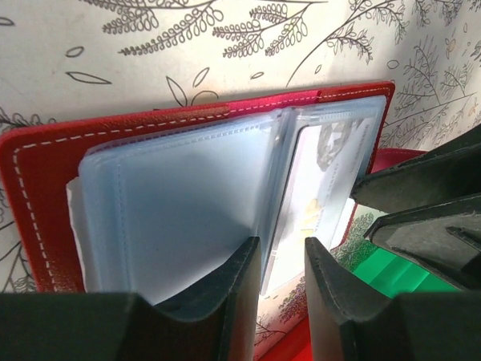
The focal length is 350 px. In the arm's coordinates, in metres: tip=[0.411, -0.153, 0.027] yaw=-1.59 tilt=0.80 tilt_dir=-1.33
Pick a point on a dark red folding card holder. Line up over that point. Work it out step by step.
Dark red folding card holder: at (40, 152)
Where the gripper would land: (274, 233)
Offset right in the picture ≈ -0.065 m
Offset up in the picture ≈ 0.069 m
Picture right, in the arm's axes = (cos(yaw), sin(yaw)) = (cos(-1.59), sin(-1.59)) = (-0.019, -1.000)
Picture up, in the arm's axes = (-sin(yaw), cos(yaw)) = (1.000, -0.019)
Move = offset right × picture right + offset up × picture up = -0.065 × (-0.019, -1.000) + 0.069 × (1.000, -0.019) = (0.070, 0.064) m
Goal = tip + move = (0.411, -0.153) + (0.070, 0.064) = (0.481, -0.089) m
Distance to move = √(0.070² + 0.064²) = 0.095 m
Lined up already (within 0.02 m)? 0.095 ≥ 0.02, so no
